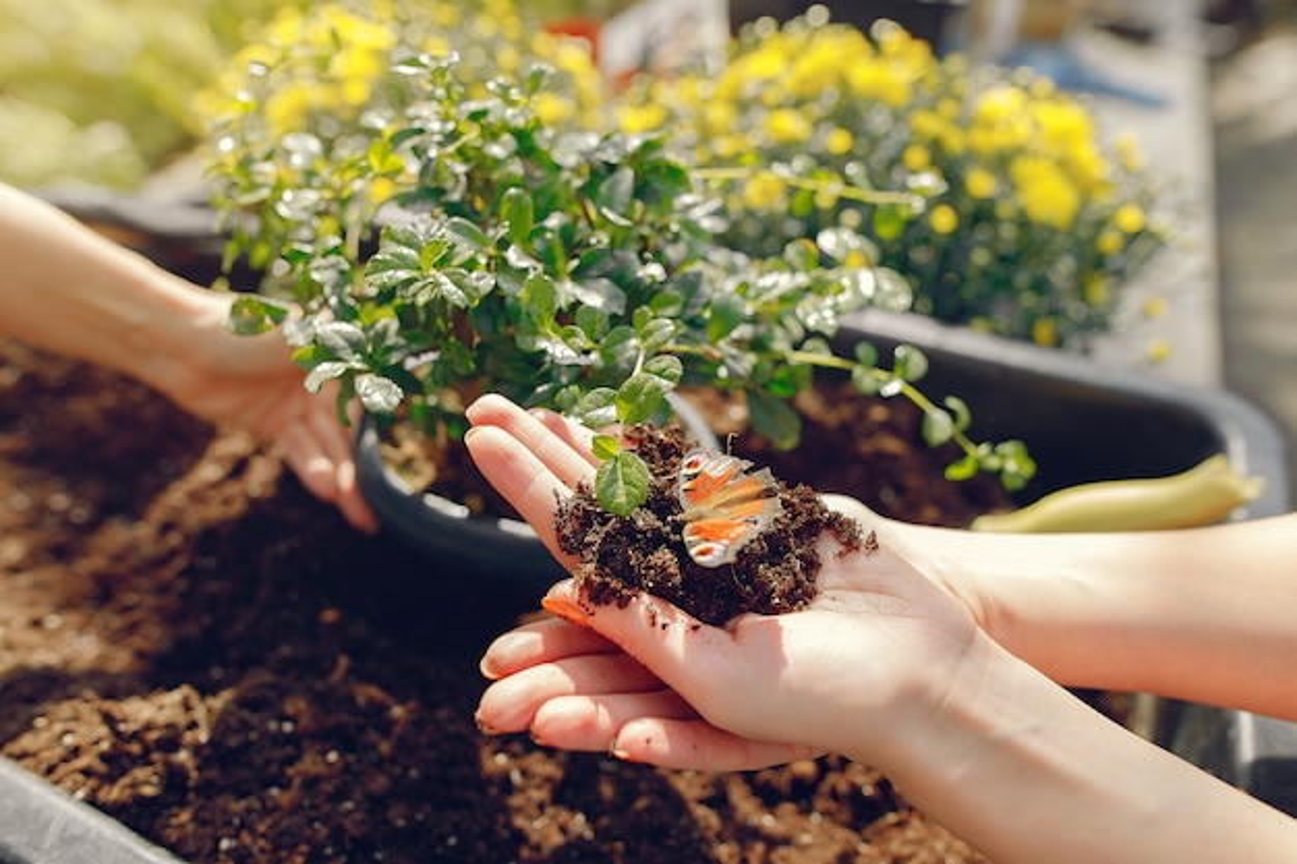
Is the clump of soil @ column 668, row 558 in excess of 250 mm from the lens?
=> yes
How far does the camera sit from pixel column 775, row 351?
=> approximately 469 mm
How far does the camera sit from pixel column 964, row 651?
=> approximately 418 mm
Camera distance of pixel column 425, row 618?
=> approximately 537 mm
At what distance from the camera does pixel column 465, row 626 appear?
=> approximately 534 mm
